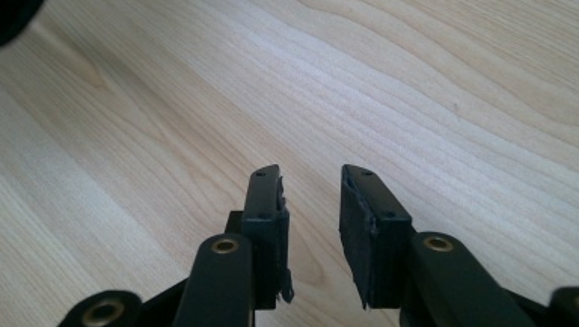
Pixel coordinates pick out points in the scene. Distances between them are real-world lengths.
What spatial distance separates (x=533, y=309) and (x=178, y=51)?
18.4 cm

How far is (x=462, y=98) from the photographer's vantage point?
15.9 centimetres

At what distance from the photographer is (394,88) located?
0.16 metres

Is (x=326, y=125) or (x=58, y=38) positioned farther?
(x=58, y=38)

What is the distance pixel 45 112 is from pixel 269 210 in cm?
16.9

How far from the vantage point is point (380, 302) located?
7.6 cm

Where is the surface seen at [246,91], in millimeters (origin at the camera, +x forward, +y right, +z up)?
(170, -22, 37)

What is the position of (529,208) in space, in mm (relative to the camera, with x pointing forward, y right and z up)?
(143, 104, -20)

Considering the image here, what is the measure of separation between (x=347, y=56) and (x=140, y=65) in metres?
0.11

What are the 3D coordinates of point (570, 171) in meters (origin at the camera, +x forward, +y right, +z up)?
(0.146, 0.124, -0.003)

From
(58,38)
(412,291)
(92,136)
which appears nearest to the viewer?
(412,291)

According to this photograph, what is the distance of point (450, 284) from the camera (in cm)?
5.8

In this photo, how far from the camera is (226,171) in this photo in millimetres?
158

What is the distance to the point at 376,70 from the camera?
168mm

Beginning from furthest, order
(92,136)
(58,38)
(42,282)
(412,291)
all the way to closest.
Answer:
(58,38) > (92,136) > (42,282) > (412,291)

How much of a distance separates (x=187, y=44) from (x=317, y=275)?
0.14 meters

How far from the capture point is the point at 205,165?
0.16 metres

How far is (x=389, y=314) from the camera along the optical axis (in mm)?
135

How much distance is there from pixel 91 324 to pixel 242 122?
0.12 meters

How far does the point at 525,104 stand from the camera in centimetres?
15.6

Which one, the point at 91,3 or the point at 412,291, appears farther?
the point at 91,3

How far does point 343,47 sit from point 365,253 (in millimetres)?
127

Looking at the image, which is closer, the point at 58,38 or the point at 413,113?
the point at 413,113
